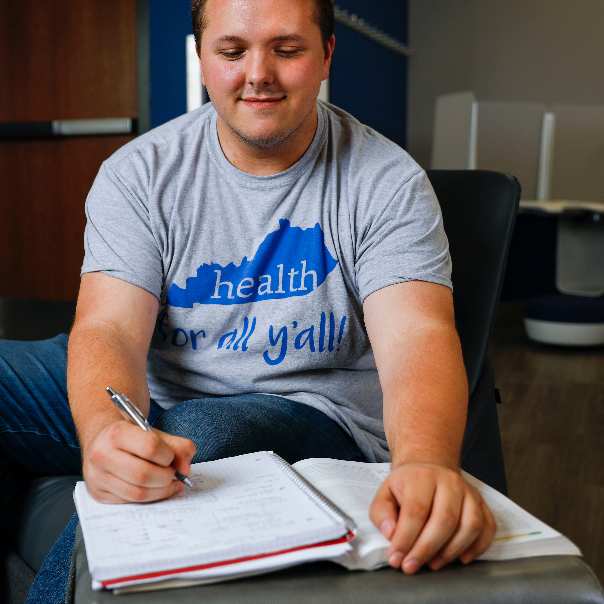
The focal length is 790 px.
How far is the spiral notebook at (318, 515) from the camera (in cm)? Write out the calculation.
Edge pixels: (91, 585), (572, 543)
Actual size ≈ 36.9 cm
Apparent size = √((572 - 91)² + (585 - 543)²) = 483 px
Distance from the camera = focal length · actual size / apparent size = 790 · 36.9 / 483 = 60.4 cm
